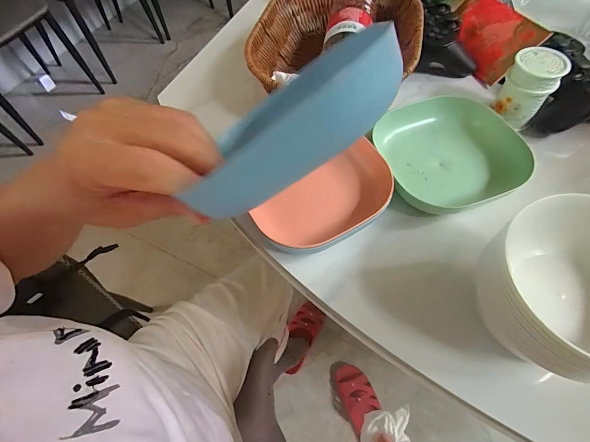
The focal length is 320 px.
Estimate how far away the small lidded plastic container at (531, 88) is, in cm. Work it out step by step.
Edges: (559, 51), (501, 117)
Physical span ≈ 9.5 cm
Span in pixels = √((559 - 501)² + (117 - 51)²) = 88 px
Distance = focal length × physical span / span in pixels = 320 × 9.5 / 88 = 34.5 cm
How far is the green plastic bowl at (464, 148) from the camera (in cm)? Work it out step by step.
Edges: (379, 153), (532, 153)
Physical span ≈ 16.5 cm
Span in pixels = 532 - 379 = 153 px
Distance = focal length × physical span / span in pixels = 320 × 16.5 / 153 = 34.5 cm
